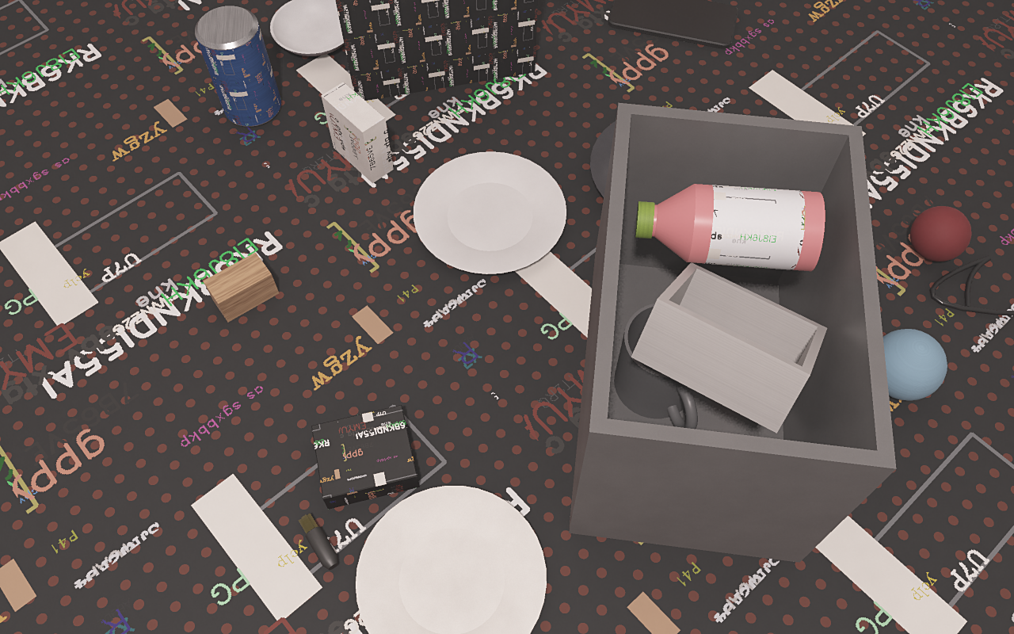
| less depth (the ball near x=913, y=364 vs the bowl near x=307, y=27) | ball |
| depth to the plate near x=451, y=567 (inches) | 29.9 |
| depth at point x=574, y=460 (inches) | 32.0 |
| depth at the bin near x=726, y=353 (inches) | 25.3 |
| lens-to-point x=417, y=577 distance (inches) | 29.7 |
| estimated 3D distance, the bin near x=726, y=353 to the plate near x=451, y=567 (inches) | 11.9 |
